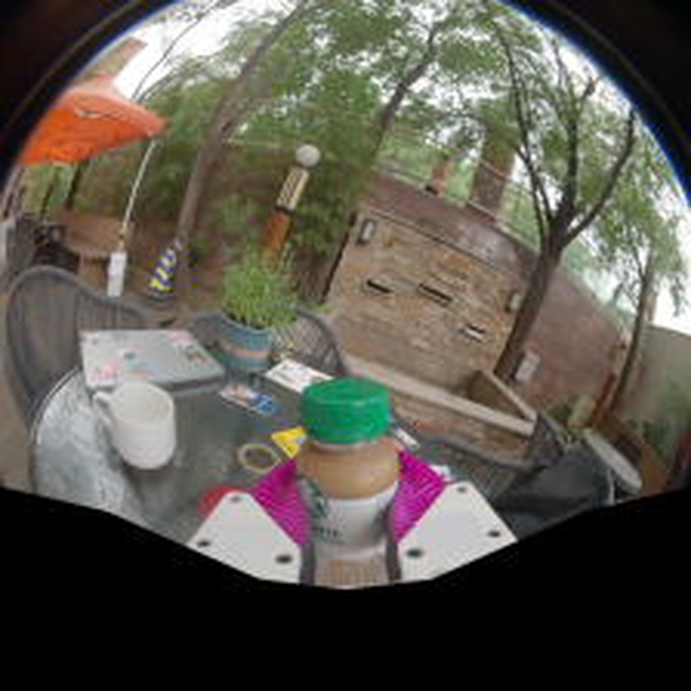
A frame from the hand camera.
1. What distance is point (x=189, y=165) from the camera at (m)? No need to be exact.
Depth: 2.4m.
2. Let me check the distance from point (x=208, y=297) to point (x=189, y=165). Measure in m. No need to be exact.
The distance is about 1.9m.
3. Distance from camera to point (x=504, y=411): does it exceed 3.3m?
no
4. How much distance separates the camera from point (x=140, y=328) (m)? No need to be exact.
0.7m from the camera.
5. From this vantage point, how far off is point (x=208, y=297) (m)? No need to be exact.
Its depth is about 3.4m.
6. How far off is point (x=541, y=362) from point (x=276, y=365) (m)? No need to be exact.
approx 4.5m
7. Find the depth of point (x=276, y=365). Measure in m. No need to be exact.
I'd estimate 0.7m.
